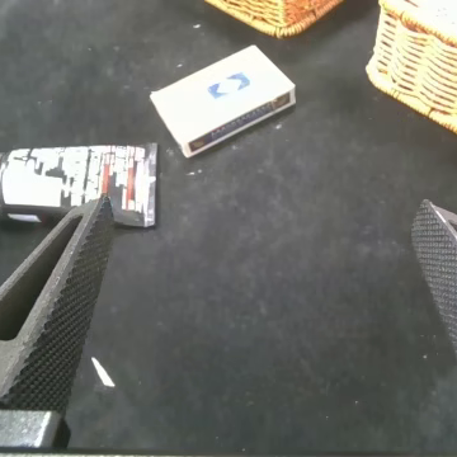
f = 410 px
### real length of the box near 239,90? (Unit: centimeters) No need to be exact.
About 10 cm.

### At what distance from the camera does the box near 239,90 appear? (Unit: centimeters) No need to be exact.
About 31 cm.

